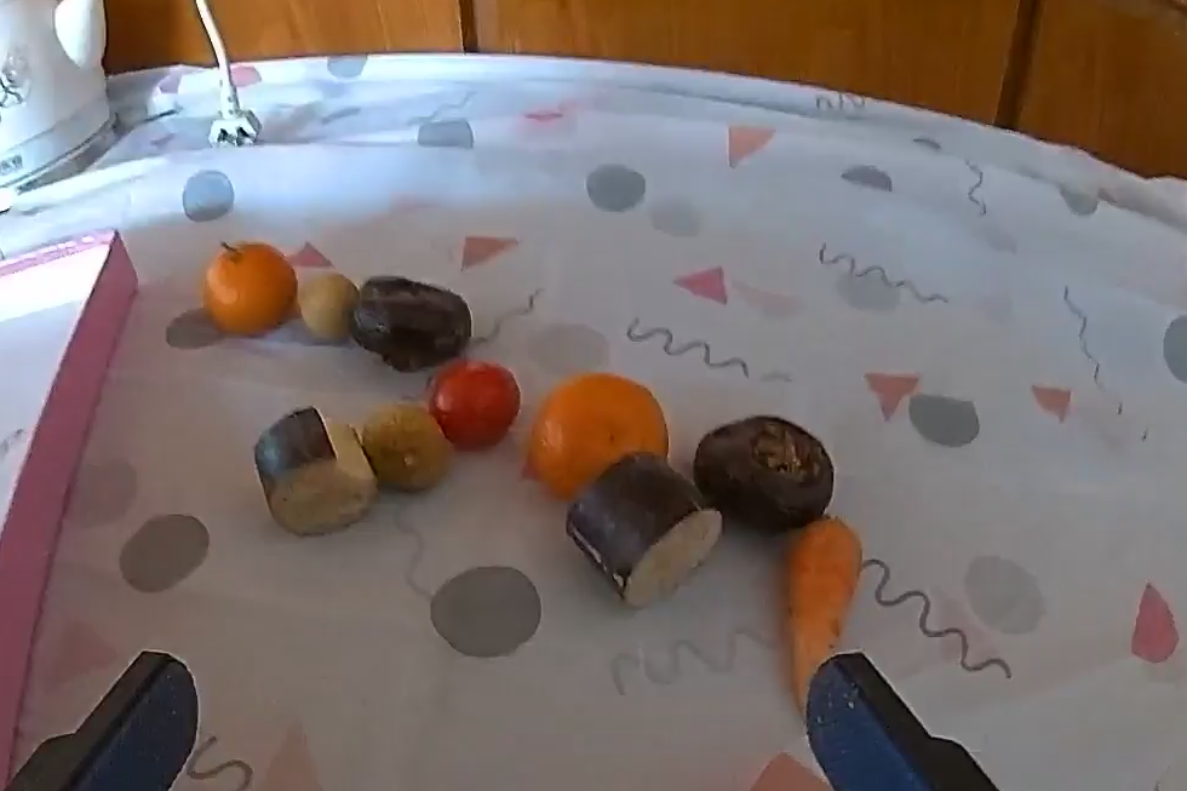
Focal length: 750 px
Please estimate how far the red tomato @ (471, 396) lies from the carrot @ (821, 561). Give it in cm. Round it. 10
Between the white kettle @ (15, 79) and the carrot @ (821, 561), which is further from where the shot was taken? white kettle
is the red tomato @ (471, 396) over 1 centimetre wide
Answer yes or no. Yes.
